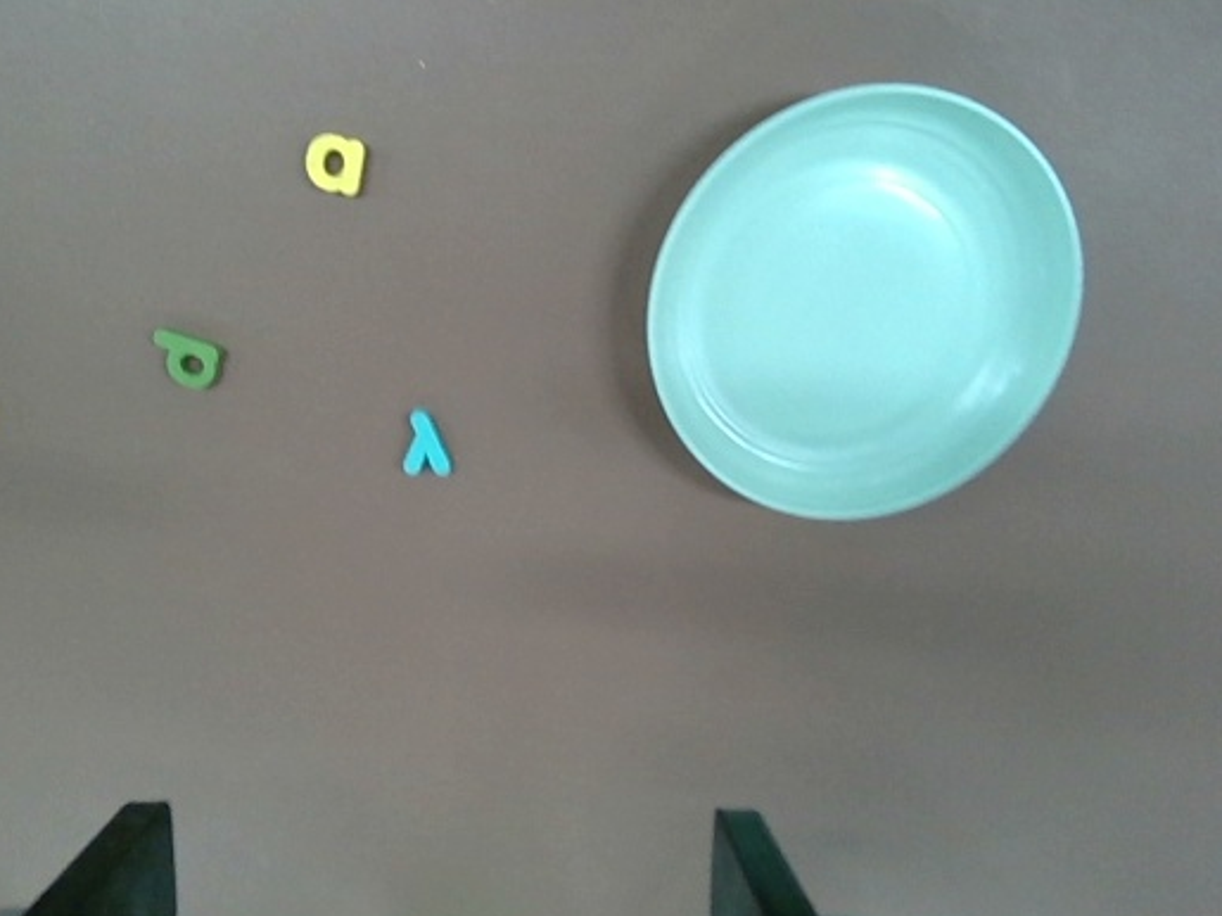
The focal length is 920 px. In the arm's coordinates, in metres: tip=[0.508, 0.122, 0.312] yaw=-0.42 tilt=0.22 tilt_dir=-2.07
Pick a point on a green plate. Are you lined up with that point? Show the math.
Green plate: at (862, 300)
Spot straight below the gripper: (493, 408)
Gap right in the picture ≈ 0.179 m
Gap up in the picture ≈ 0.054 m
Picture right, in the arm's axes = (cos(yaw), sin(yaw)) = (cos(-0.42), sin(-0.42)) = (0.913, -0.408)
Picture up, in the arm's axes = (-sin(yaw), cos(yaw)) = (0.408, 0.913)
Move = gap right × picture right + gap up × picture up = 0.179 × (0.913, -0.408) + 0.054 × (0.408, 0.913) = (0.185, -0.024) m
Target = tip + move = (0.508, 0.122) + (0.185, -0.024) = (0.693, 0.098) m
Length of the move = √(0.185² + (-0.024)²) = 0.187 m
Lined up (within 0.02 m)? 0.187 ≥ 0.02, so no
